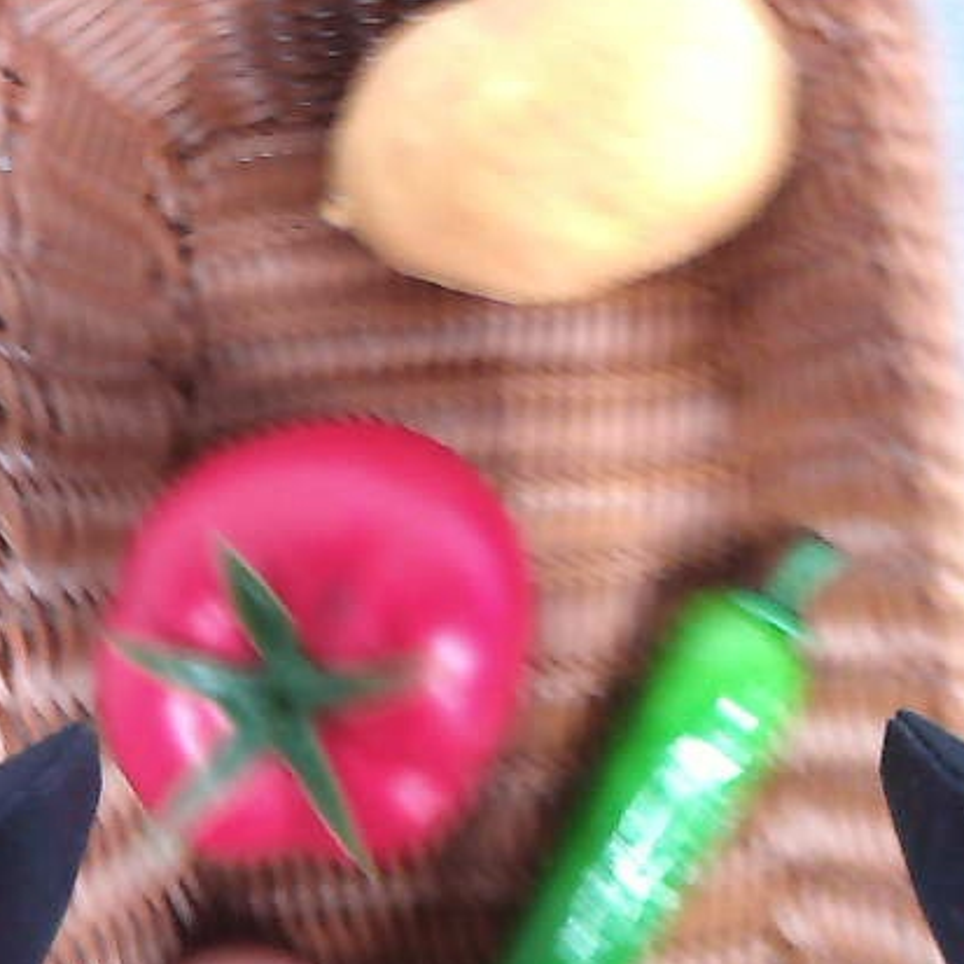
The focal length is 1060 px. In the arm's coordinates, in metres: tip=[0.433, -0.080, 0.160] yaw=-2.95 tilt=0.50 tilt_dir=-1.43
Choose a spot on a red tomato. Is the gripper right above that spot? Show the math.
Red tomato: pixel (316, 631)
Going straight down, the gripper lands at: (493, 716)
Gap right in the picture ≈ -0.030 m
Gap up in the picture ≈ 0.015 m
Picture right, in the arm's axes = (cos(yaw), sin(yaw)) = (cos(-2.95), sin(-2.95)) = (-0.982, -0.190)
Picture up, in the arm's axes = (-sin(yaw), cos(yaw)) = (0.190, -0.982)
Move = gap right × picture right + gap up × picture up = -0.030 × (-0.982, -0.190) + 0.015 × (0.190, -0.982) = (0.032, -0.009) m
New position = tip + move = (0.433, -0.080) + (0.032, -0.009) = (0.465, -0.089) m
Distance to move = √(0.032² + (-0.009)²) = 0.033 m
Lined up (within 0.02 m)? 0.033 ≥ 0.02, so no
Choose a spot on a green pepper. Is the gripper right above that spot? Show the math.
Green pepper: pixel (666, 811)
Going straight down, the gripper lands at: (493, 716)
Gap right in the picture ≈ 0.035 m
Gap up in the picture ≈ -0.022 m
Picture right, in the arm's axes = (cos(yaw), sin(yaw)) = (cos(-2.95), sin(-2.95)) = (-0.982, -0.190)
Picture up, in the arm's axes = (-sin(yaw), cos(yaw)) = (0.190, -0.982)
Move = gap right × picture right + gap up × picture up = 0.035 × (-0.982, -0.190) + (-0.022) × (0.190, -0.982) = (-0.039, 0.015) m
New position = tip + move = (0.433, -0.080) + (-0.039, 0.015) = (0.394, -0.065) m
Distance to move = √((-0.039)² + 0.015²) = 0.042 m
Lined up (within 0.02 m)? 0.042 ≥ 0.02, so no
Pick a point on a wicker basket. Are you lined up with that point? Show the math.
Wicker basket: pixel (12, 213)
Going straight down, the gripper lands at: (493, 716)
Gap right in the picture ≈ -0.093 m
Gap up in the picture ≈ 0.098 m
Picture right, in the arm's axes = (cos(yaw), sin(yaw)) = (cos(-2.95), sin(-2.95)) = (-0.982, -0.190)
Picture up, in the arm's axes = (-sin(yaw), cos(yaw)) = (0.190, -0.982)
Move = gap right × picture right + gap up × picture up = -0.093 × (-0.982, -0.190) + 0.098 × (0.190, -0.982) = (0.110, -0.079) m
New position = tip + move = (0.433, -0.080) + (0.110, -0.079) = (0.543, -0.159) m
Distance to move = √(0.110² + (-0.079)²) = 0.135 m
Lined up (within 0.02 m)? 0.135 ≥ 0.02, so no
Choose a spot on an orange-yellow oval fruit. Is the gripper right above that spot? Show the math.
Orange-yellow oval fruit: pixel (556, 113)
Going straight down, the gripper lands at: (493, 716)
Gap right in the picture ≈ 0.013 m
Gap up in the picture ≈ 0.108 m
Picture right, in the arm's axes = (cos(yaw), sin(yaw)) = (cos(-2.95), sin(-2.95)) = (-0.982, -0.190)
Picture up, in the arm's axes = (-sin(yaw), cos(yaw)) = (0.190, -0.982)
Move = gap right × picture right + gap up × picture up = 0.013 × (-0.982, -0.190) + 0.108 × (0.190, -0.982) = (0.008, -0.109) m
New position = tip + move = (0.433, -0.080) + (0.008, -0.109) = (0.441, -0.189) m
Distance to move = √(0.008² + (-0.109)²) = 0.109 m
Lined up (within 0.02 m)? 0.109 ≥ 0.02, so no
